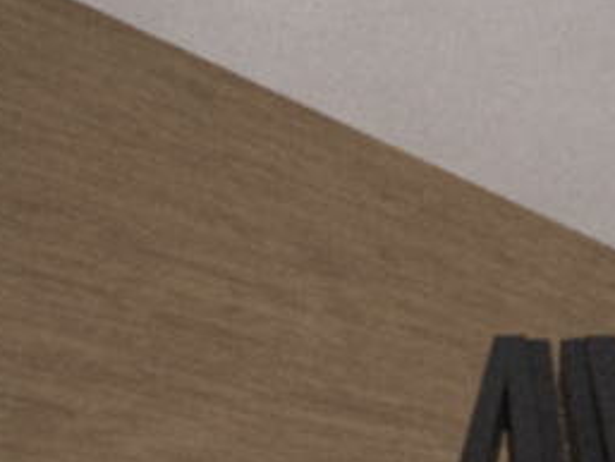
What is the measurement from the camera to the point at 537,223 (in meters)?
1.197

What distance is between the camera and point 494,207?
3.771 feet

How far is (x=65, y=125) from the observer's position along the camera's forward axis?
78.3 cm

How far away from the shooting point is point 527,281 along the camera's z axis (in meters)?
1.106

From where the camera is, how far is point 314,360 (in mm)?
817
